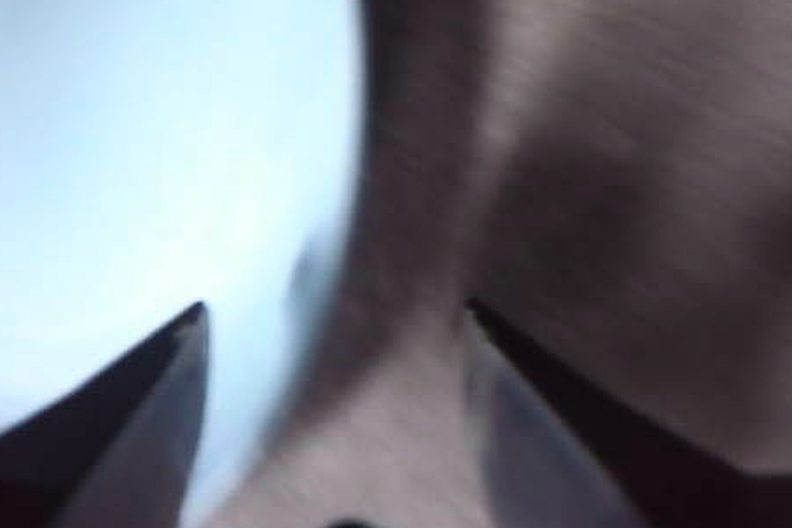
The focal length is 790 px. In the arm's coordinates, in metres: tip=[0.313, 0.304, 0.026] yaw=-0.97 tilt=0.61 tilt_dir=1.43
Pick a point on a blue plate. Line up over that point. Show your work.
Blue plate: pixel (44, 69)
Going straight down, the gripper lands at: (362, 313)
Offset right in the picture ≈ -0.072 m
Offset up in the picture ≈ 0.047 m
Picture right, in the arm's axes = (cos(yaw), sin(yaw)) = (cos(-0.97), sin(-0.97)) = (0.565, -0.825)
Picture up, in the arm's axes = (-sin(yaw), cos(yaw)) = (0.825, 0.565)
Move = offset right * picture right + offset up * picture up = -0.072 * (0.565, -0.825) + 0.047 * (0.825, 0.565) = (-0.002, 0.086) m
Goal = tip + move = (0.313, 0.304) + (-0.002, 0.086) = (0.311, 0.390) m
Distance to move = sqrt((-0.002)^2 + 0.086^2) = 0.086 m
Lined up already (within 0.02 m)? 0.086 >= 0.02, so no
